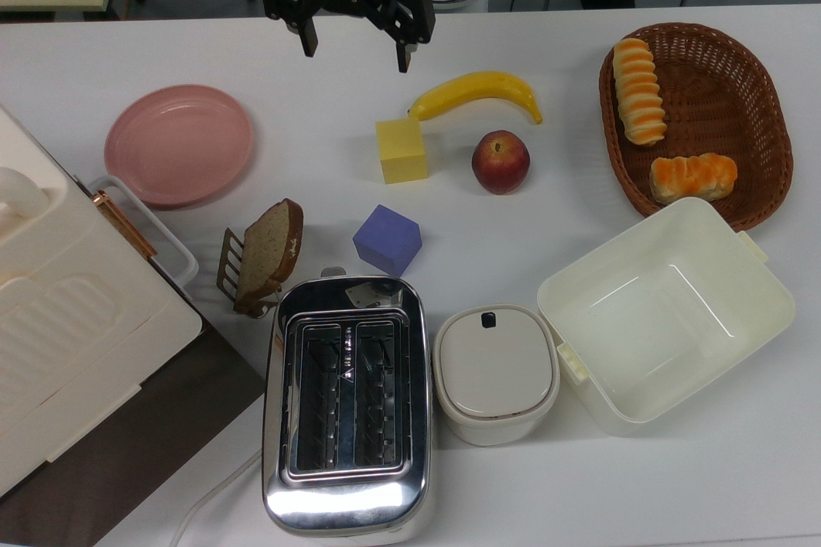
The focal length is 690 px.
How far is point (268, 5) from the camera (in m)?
0.618
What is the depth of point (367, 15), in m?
0.601
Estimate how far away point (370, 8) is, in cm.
59.3
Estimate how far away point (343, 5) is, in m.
0.603
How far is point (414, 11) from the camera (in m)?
0.593
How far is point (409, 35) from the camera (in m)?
0.627
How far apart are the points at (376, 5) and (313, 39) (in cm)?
10.1
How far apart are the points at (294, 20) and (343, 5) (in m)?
0.057
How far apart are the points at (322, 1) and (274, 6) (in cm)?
5.6
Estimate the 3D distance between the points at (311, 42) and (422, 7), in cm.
13.2
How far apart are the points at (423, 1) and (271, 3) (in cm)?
13.7
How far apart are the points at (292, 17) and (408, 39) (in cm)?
10.7
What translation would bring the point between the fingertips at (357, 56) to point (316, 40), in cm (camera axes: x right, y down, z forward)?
-4.1, -1.6, 0.0
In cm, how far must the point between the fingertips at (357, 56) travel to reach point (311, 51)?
4.4
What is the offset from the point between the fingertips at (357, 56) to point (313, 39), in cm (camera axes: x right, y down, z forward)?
-4.1, -1.5, -0.6
